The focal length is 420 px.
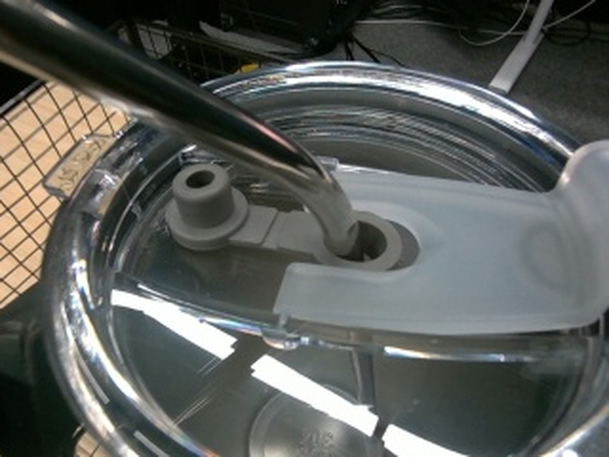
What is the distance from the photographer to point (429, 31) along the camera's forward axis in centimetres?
153.0

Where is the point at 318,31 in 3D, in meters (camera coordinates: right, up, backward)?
(0.047, 0.661, -1.385)

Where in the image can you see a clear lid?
(364, 237)

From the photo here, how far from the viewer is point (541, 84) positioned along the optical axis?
136.5 centimetres

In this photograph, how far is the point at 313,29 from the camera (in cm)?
139.1

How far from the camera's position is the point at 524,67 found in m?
1.42

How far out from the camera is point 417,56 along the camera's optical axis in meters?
1.45

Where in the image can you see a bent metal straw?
[176,105]

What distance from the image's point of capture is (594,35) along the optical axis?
1.53m

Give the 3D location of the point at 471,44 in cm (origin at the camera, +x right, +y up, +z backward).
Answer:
(59.1, 65.4, -148.0)

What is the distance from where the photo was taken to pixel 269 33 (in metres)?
1.47

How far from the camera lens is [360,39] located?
1.50 meters
